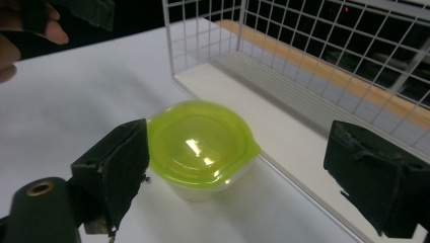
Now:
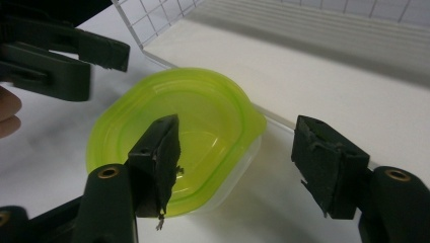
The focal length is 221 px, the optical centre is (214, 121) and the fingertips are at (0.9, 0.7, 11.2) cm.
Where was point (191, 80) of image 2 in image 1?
[216, 112]
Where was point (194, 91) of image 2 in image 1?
[216, 120]
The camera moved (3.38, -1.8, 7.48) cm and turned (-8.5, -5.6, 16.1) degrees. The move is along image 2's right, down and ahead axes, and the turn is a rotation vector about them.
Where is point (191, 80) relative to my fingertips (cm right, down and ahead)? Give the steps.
In image 1: (216, 112)
Lens distortion: small
Corrected for the turn = (216, 112) rotated by (8.5, 5.6, -16.1) degrees = (230, 76)
Disparity in x = 230 - 191 = 39 px
Pixels from centre = 230 - 214 = 16 px
Depth = (focal length * move right - pixels from centre * move ahead) / disparity = (221 * 3.38 - 16 * 7.48) / 39 = (746.98 - 119.68) / 39 = 627.3 / 39 = 16.1 cm
Right of the camera = (x - centre x) * depth / focal length = (191 - 214) * 16.1 / 221 = -1.7 cm
Down from the camera = (y - centre y) * depth / focal length = (80 - 121) * 16.1 / 221 = -3.0 cm
From the fingertips = (right, down, depth) - fingertips = (-1.7, -3.0, 16.1) - (0.9, 0.7, 11.2) = (-2.6, -3.7, 4.9) cm
Is that point where the fingertips would close? no
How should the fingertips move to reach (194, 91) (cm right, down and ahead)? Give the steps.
In image 1: (216, 120)
Lens distortion: small
Corrected for the turn = (216, 120) rotated by (8.5, 5.6, -16.1) degrees = (233, 84)
Disparity in x = 233 - 194 = 39 px
Pixels from centre = 233 - 214 = 19 px
Depth = (focal length * move right - pixels from centre * move ahead) / disparity = (221 * 3.38 - 19 * 7.48) / 39 = (746.98 - 142.12) / 39 = 604.86 / 39 = 15.5 cm
Right of the camera = (x - centre x) * depth / focal length = (194 - 214) * 15.5 / 221 = -1.4 cm
Down from the camera = (y - centre y) * depth / focal length = (91 - 121) * 15.5 / 221 = -2.1 cm
From the fingertips = (right, down, depth) - fingertips = (-1.4, -2.1, 15.5) - (0.9, 0.7, 11.2) = (-2.3, -2.8, 4.3) cm
Is that point where the fingertips would close? no
